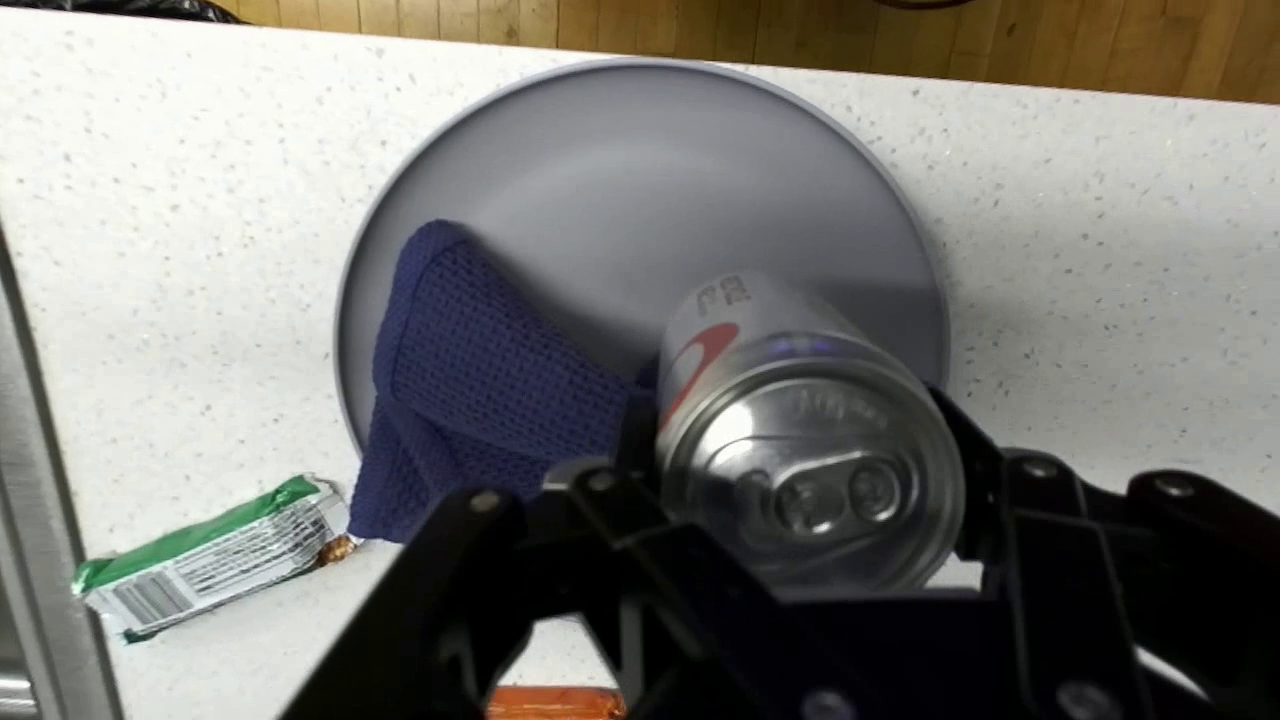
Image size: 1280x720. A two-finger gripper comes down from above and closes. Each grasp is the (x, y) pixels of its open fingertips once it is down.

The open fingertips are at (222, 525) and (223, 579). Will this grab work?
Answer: No

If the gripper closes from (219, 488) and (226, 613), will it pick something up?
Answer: Yes

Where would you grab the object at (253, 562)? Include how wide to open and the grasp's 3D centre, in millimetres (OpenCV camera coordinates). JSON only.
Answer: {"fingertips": [[188, 505], [256, 596]], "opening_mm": 58, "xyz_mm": [-210, 100, 362]}

